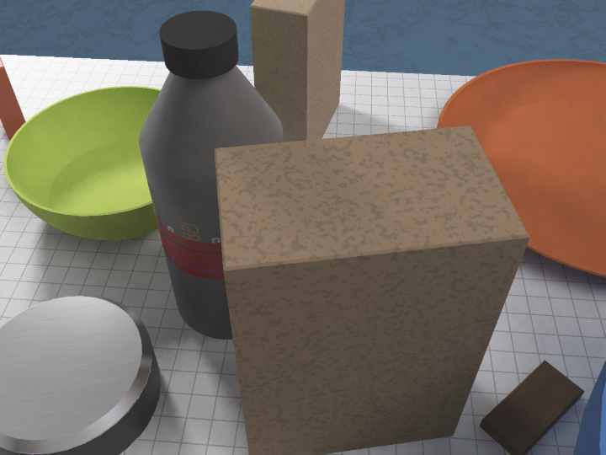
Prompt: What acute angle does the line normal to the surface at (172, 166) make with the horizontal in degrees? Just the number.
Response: 30

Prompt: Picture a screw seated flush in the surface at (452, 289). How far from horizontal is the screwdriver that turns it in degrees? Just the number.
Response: 0

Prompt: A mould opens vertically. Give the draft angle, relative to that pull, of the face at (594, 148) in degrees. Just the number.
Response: 90

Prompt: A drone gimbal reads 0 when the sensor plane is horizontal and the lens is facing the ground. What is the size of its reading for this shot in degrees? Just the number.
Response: 44

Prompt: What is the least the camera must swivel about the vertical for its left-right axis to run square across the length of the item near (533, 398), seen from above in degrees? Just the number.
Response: 50

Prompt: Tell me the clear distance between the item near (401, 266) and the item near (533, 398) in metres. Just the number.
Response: 0.014

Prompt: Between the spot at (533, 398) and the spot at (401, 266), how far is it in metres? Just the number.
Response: 0.153

